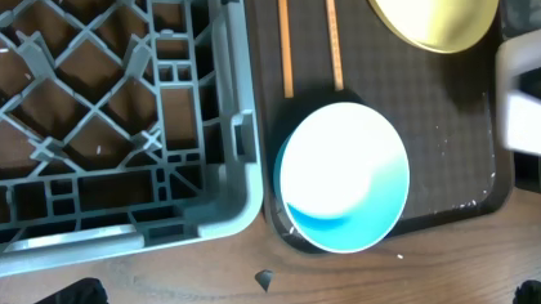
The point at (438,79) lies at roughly 42.7cm from the camera.
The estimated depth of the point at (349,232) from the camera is 35.5cm.
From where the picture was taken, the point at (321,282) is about 37.4cm away.
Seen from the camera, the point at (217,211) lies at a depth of 26.8cm.
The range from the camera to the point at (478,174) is 44.5cm.
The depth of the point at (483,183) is 44.8cm.
